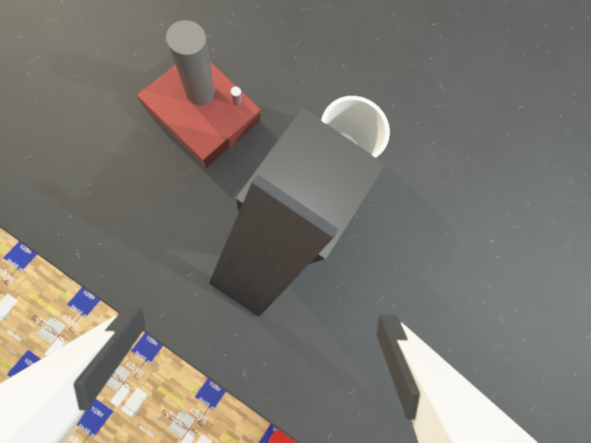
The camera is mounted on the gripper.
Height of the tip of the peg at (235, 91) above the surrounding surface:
0.015 m
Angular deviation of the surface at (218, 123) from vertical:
90 degrees
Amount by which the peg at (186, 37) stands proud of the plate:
0.062 m
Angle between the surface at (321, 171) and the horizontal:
0 degrees
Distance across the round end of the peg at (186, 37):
0.024 m
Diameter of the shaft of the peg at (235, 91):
0.007 m
